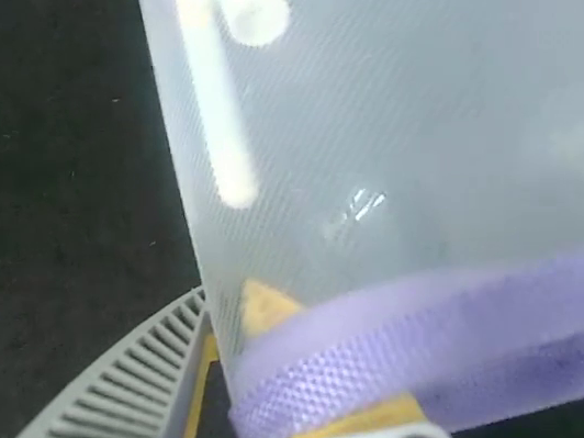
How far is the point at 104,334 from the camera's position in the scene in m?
0.245

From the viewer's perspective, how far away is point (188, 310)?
10.6cm

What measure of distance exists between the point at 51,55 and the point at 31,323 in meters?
0.128

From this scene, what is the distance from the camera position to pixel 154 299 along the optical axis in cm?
24.3

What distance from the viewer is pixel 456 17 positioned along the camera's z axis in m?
0.191

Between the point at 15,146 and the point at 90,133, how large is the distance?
35 millimetres

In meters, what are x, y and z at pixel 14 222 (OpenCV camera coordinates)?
(-0.130, 0.002, 0.233)

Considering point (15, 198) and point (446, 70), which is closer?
point (446, 70)

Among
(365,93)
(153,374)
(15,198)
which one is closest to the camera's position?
(153,374)

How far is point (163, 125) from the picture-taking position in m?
0.210

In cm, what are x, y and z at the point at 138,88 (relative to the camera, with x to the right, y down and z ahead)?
(-6.8, -5.8, 22.2)

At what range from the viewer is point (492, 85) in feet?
0.631

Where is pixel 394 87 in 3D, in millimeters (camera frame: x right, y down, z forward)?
(39, -50, 190)

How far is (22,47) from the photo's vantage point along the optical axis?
21.7cm

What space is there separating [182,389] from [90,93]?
176mm

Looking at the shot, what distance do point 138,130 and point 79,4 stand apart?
0.058m

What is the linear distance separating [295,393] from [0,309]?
0.218 meters

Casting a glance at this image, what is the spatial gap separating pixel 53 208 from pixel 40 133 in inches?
1.36

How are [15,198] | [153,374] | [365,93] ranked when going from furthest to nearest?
[15,198] → [365,93] → [153,374]

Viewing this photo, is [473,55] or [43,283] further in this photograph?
[43,283]

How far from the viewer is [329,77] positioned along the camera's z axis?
190 mm

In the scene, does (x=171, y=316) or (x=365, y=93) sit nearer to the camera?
(x=171, y=316)

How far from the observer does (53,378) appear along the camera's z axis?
249mm
